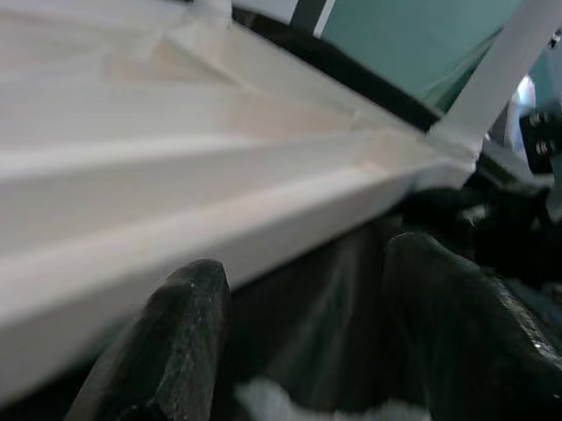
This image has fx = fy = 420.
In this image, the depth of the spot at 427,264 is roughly 0.088 m.
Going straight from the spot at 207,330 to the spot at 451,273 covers 0.047 m.
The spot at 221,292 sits 0.091 m from the camera.
